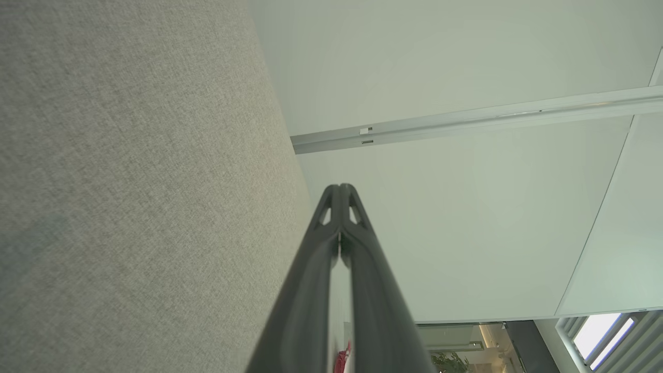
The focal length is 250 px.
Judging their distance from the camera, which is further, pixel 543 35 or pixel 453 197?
pixel 453 197

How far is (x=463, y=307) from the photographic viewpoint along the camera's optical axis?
112.3cm

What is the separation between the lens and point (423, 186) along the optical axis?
82.3 centimetres

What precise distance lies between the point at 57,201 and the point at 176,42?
14.1 cm

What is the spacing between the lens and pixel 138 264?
14.6 centimetres

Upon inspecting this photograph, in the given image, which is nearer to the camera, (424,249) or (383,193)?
(383,193)

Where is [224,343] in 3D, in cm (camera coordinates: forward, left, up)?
(20.9, 9.3, -14.3)

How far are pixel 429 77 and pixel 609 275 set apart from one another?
1.096 m

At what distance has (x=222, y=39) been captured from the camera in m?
0.257

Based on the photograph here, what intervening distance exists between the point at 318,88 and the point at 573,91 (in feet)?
2.155

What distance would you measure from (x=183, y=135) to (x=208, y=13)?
0.436 ft

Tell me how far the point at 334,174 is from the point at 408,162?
0.241 metres

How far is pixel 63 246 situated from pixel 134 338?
0.068m

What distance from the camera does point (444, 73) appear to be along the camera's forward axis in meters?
0.637

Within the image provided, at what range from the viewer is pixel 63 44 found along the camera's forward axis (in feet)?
0.381

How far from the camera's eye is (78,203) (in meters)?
0.120

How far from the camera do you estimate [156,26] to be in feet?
0.569

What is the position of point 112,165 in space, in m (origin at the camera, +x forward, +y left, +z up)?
(0.137, 0.123, 0.006)

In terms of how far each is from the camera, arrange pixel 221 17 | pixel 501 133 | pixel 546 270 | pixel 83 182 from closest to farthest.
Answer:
pixel 83 182
pixel 221 17
pixel 501 133
pixel 546 270

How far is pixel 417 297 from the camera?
44.09 inches

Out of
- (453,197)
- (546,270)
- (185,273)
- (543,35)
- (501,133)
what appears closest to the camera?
(185,273)

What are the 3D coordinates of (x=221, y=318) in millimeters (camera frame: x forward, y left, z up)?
(210, 94, -121)

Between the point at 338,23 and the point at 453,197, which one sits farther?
the point at 453,197
